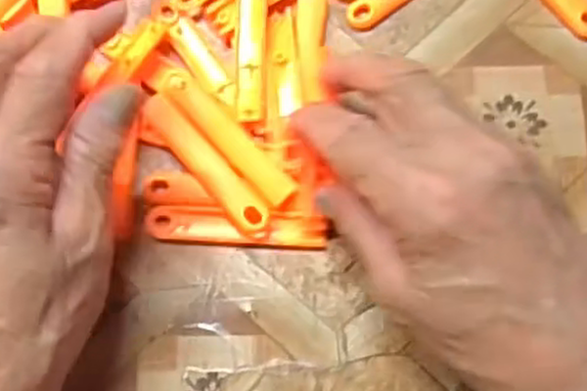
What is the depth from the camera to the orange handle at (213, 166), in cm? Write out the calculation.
Edge pixels: (151, 96), (262, 230)
Actual size parallel to the image plane ≈ 7.5 cm
Size in the image = √((262 − 151)² + (230 − 96)²) = 174 px
Focal length ≈ 740 px
Distance from the camera = focal length × actual size / size in the image = 740 × 7.5 / 174 = 31.9 cm
